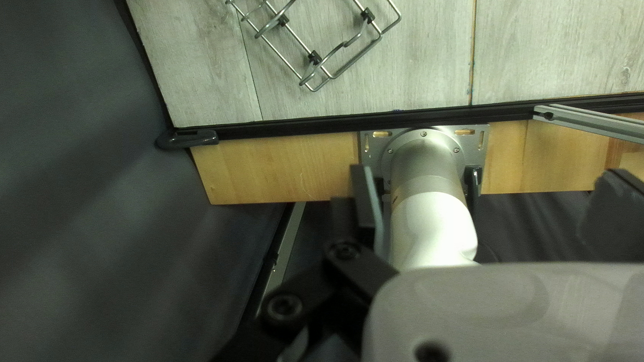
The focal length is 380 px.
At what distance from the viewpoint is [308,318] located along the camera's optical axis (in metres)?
0.096

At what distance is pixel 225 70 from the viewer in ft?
1.869

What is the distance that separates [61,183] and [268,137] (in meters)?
0.284

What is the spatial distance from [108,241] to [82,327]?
0.344ft

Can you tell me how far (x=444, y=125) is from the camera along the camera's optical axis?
0.555m

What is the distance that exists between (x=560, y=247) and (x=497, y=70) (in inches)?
23.80

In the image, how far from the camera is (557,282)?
0.253ft

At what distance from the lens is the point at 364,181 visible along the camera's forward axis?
129 millimetres

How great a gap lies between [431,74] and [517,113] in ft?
0.424

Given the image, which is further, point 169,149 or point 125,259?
point 169,149

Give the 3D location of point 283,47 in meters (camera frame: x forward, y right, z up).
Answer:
(0.537, -0.053, 0.188)

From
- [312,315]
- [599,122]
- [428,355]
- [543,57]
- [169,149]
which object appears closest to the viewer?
[428,355]

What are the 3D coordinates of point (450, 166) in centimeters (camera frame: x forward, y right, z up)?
(47.8, 16.2, 1.8)

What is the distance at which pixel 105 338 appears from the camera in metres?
0.448

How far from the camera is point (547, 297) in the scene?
0.074m

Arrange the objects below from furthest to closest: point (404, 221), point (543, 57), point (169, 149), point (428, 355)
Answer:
point (169, 149) > point (543, 57) > point (404, 221) > point (428, 355)

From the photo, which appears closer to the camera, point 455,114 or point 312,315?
point 312,315

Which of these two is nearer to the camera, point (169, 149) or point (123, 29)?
point (123, 29)

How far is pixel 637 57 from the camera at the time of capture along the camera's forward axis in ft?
1.550

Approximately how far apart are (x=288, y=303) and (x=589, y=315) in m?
0.064

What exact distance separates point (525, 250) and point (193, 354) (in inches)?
29.63

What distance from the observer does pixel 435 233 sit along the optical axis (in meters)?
0.361

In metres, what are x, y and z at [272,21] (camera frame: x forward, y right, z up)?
(0.516, -0.067, 0.215)
